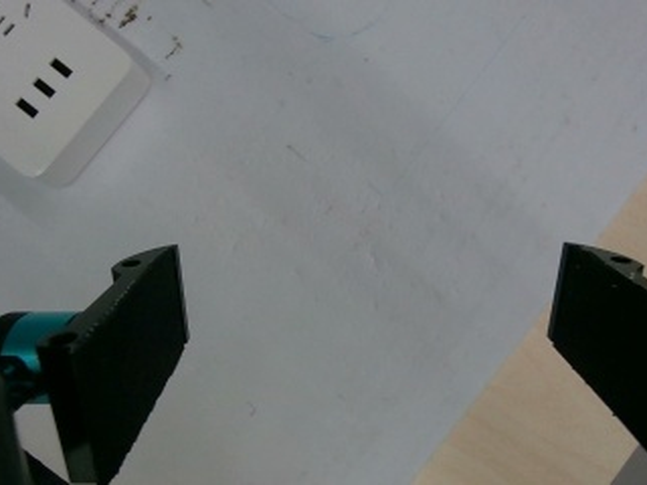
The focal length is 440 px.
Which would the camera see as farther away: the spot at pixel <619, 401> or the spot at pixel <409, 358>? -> the spot at pixel <409, 358>
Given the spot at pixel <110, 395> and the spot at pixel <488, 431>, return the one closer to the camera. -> the spot at pixel <110, 395>
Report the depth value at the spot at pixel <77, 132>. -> roughly 23.3cm
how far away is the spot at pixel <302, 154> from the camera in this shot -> roughly 26.6cm
